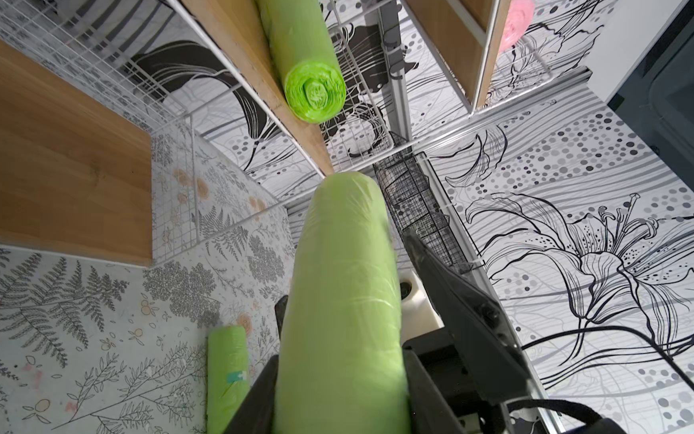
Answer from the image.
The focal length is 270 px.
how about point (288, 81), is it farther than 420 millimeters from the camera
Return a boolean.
false
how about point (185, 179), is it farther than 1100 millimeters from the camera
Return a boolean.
false
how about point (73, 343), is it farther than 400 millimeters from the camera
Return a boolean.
false
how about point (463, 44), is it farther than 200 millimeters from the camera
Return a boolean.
true
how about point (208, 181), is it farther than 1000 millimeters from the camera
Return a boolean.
false
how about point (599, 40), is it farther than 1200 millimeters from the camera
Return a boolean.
false
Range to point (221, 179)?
~542 millimeters
